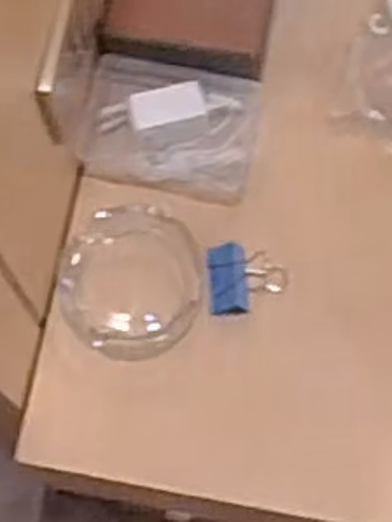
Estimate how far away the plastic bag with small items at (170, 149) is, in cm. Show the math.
Opposite edges: (86, 111), (256, 144)
Actual size: about 13.0 cm
Size in the image = sqrt((256 - 86)^2 + (144 - 111)^2) = 173 px
Focal length: about 1040 px
Distance from the camera = focal length * actual size / size in the image = 1040 * 13.0 / 173 = 78.2 cm
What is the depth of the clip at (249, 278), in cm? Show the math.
Opposite edges: (207, 278), (287, 278)
Actual size: about 5.8 cm
Size in the image = 287 - 207 = 80 px
Distance from the camera = focal length * actual size / size in the image = 1040 * 5.8 / 80 = 75.4 cm
